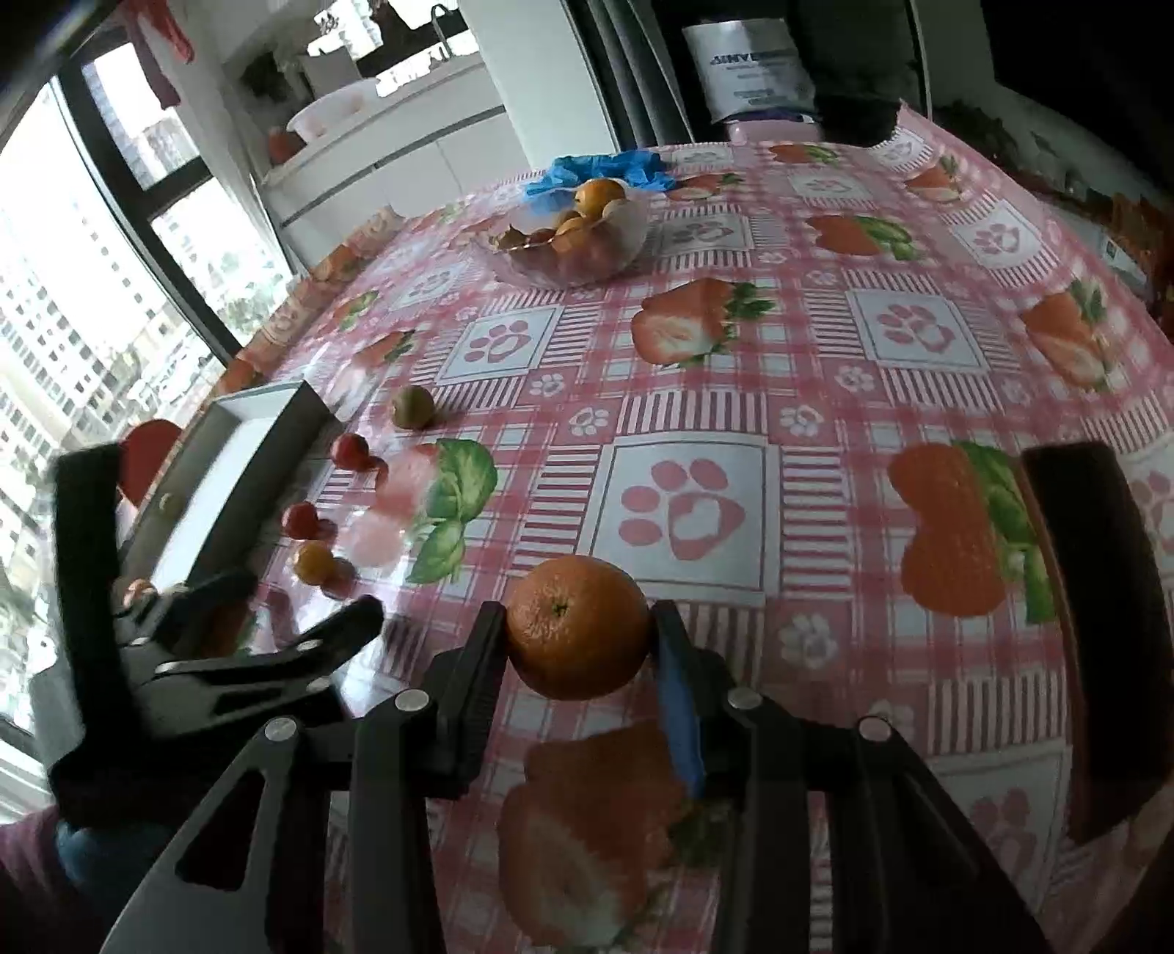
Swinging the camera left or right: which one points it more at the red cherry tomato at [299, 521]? left
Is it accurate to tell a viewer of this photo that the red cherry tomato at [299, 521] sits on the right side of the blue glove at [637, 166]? no
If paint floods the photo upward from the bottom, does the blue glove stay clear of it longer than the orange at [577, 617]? yes
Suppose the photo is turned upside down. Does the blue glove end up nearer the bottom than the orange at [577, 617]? yes
